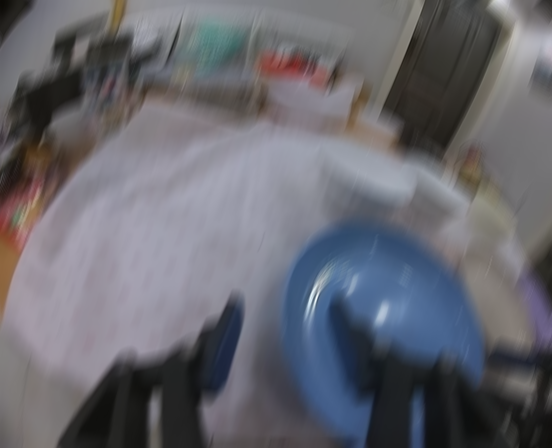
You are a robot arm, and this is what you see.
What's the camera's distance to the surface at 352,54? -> That's 130.7 centimeters.
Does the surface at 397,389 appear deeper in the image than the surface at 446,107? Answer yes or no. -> no
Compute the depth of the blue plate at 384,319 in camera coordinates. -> Close to 16.3 centimeters.
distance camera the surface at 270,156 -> That's 30.9 centimeters.
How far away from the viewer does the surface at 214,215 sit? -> Around 21.0 centimeters.
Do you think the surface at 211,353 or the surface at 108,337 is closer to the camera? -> The closer one is the surface at 211,353.
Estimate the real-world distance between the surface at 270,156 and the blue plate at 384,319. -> About 24.3 centimeters apart.
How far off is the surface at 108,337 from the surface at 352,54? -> My estimate is 190.7 centimeters.
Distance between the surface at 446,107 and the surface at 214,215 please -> About 241.6 centimeters apart.
